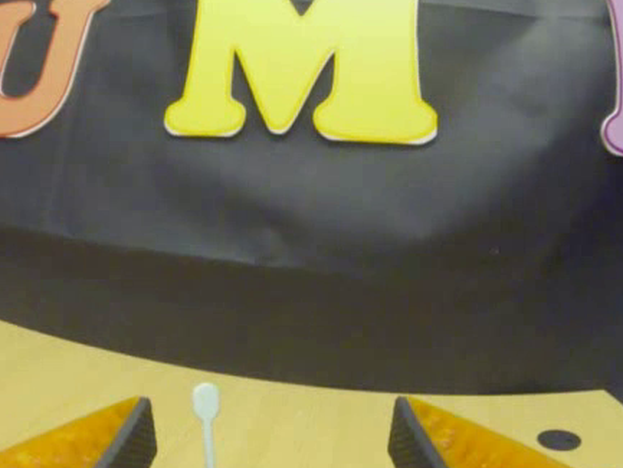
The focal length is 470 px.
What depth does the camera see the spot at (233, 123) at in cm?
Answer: Around 67.2 cm.
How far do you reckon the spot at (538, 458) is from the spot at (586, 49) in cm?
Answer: It comes to 69.1 cm.
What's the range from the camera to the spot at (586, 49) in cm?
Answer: Around 55.5 cm.
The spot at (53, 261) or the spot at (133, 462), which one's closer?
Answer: the spot at (133, 462)
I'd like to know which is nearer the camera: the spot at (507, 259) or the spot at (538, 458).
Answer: The spot at (538, 458), I think.
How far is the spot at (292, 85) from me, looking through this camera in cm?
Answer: Close to 65.1 cm.
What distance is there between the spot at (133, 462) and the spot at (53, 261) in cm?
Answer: About 73.3 cm, straight-line.
